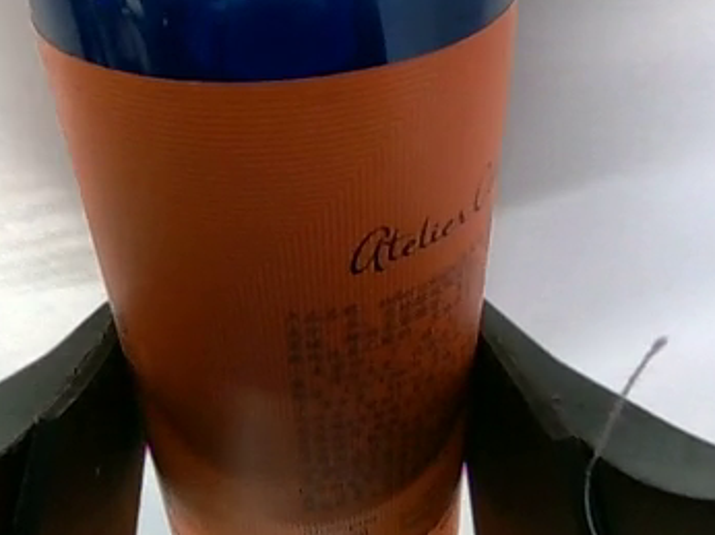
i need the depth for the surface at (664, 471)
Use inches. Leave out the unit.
1.4

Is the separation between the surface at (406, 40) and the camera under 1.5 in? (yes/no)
no

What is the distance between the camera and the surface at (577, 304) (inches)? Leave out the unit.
7.7

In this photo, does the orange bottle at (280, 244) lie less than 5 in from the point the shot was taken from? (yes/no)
yes

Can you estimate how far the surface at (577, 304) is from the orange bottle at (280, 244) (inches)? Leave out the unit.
4.9

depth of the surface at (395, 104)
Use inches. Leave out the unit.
3.1

